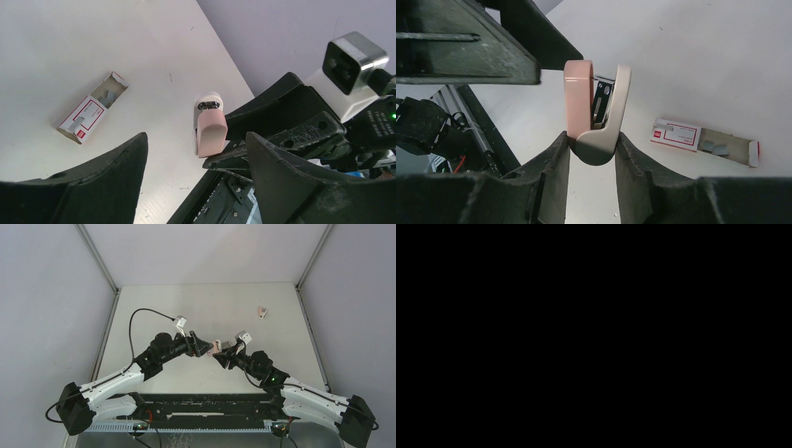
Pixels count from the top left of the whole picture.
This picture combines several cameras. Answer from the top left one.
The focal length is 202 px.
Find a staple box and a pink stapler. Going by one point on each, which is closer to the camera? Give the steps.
Staple box: pixel (92, 108), depth ≈ 30.7 cm
Pink stapler: pixel (210, 133), depth ≈ 16.2 cm
Comparison: 16.2 < 30.7
Closer to the camera: pink stapler
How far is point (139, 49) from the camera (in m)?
0.43
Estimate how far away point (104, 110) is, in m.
0.32
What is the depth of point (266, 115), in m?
0.23
